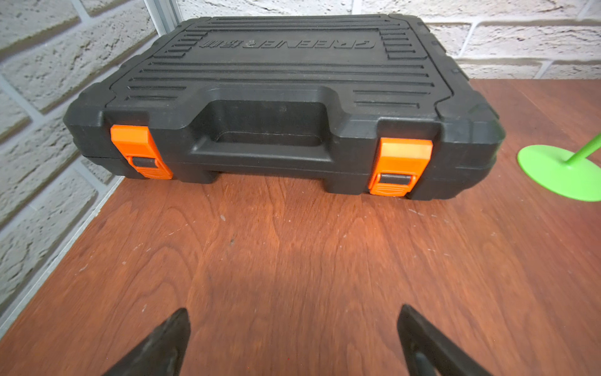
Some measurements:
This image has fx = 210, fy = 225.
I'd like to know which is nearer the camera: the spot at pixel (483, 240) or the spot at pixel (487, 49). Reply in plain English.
The spot at pixel (483, 240) sits closer.
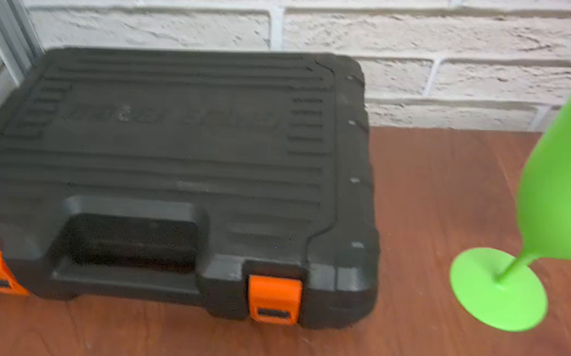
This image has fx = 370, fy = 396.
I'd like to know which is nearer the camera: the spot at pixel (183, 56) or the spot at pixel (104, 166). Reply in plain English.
The spot at pixel (104, 166) sits closer.
